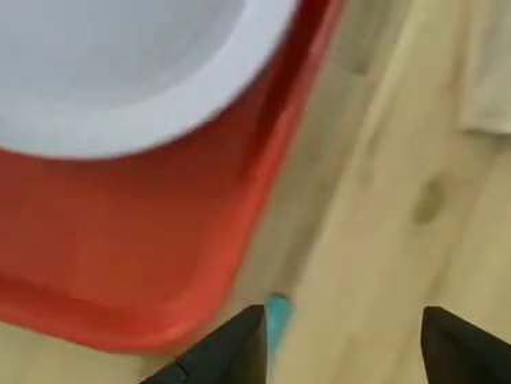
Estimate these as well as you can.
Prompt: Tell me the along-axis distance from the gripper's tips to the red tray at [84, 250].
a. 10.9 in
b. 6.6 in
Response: b

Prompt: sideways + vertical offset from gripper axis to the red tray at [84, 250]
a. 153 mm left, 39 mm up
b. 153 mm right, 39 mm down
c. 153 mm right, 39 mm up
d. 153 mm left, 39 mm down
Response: d

